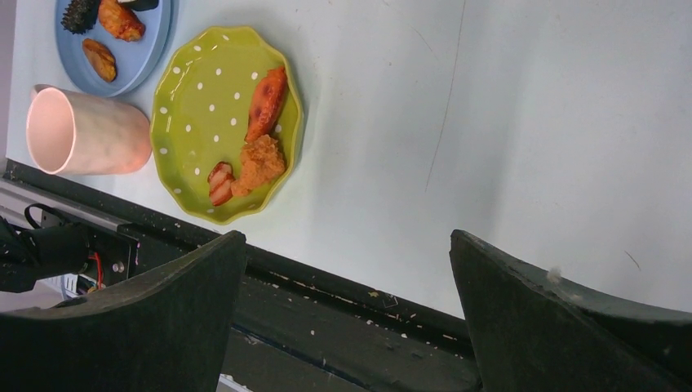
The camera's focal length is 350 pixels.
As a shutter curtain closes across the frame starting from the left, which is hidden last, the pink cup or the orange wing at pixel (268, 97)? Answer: The orange wing
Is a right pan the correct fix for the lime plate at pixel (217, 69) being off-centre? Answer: No
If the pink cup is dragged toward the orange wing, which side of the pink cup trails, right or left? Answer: Left
